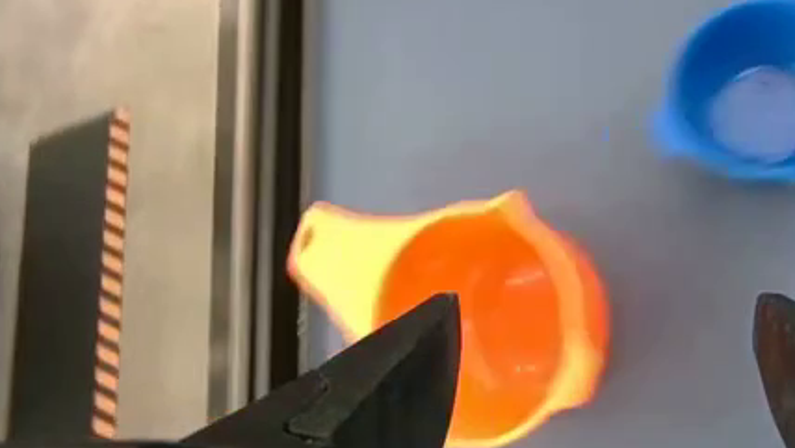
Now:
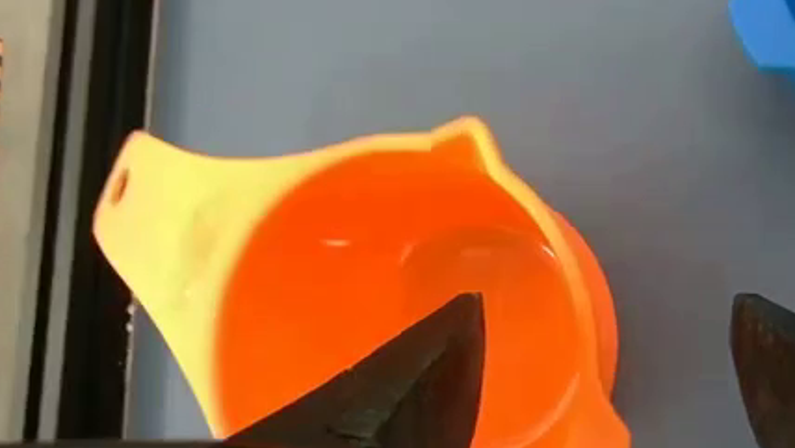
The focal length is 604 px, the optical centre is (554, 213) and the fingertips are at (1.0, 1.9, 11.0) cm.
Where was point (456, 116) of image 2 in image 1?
[505, 189]
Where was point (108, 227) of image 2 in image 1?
[305, 262]
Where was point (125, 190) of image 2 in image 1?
[310, 240]
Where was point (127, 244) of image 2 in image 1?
[317, 273]
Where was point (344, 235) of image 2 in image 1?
[441, 268]
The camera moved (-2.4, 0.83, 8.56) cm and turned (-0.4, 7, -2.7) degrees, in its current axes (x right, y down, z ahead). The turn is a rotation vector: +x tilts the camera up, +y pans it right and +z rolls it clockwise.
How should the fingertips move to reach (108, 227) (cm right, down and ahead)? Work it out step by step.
Same point in image 1: (305, 262)
Lens distortion: small
Without the rotation = (305, 262) rotated by (0.4, -7, 2.7) degrees = (212, 246)
Shift in x = 212 - 108 = 104 px
Pixels from centre = 212 - 554 = -342 px
Depth = (focal length * move right - pixels from centre * move ahead) / shift = (604 * (-2.4) - (-342) * 8.56) / 104 = (-1449.6 - (-2927.52)) / 104 = 1477.92 / 104 = 14.2 cm
Right of the camera = (x - centre x) * depth / focal length = (108 - 554) * 14.2 / 604 = -10.5 cm
Down from the camera = (y - centre y) * depth / focal length = (227 - 213) * 14.2 / 604 = 0.3 cm
Offset = (right, down, depth) - fingertips = (-10.5, 0.3, 14.2) - (1.0, 1.9, 11.0) = (-11.5, -1.6, 3.2) cm
Between the fingers? no
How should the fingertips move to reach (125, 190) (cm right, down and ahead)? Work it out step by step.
Same point in image 1: (310, 240)
Lens distortion: small
Without the rotation = (310, 240) rotated by (0.4, -7, 2.7) degrees = (218, 223)
Shift in x = 218 - 125 = 93 px
Pixels from centre = 218 - 554 = -336 px
Depth = (focal length * move right - pixels from centre * move ahead) / shift = (604 * (-2.4) - (-336) * 8.56) / 93 = (-1449.6 - (-2876.16)) / 93 = 1426.56 / 93 = 15.3 cm
Right of the camera ~ -11.0 cm
Down from the camera ~ -0.6 cm
Offset = (right, down, depth) - fingertips = (-11.0, -0.6, 15.3) - (1.0, 1.9, 11.0) = (-12.0, -2.5, 4.3) cm
Between the fingers? no
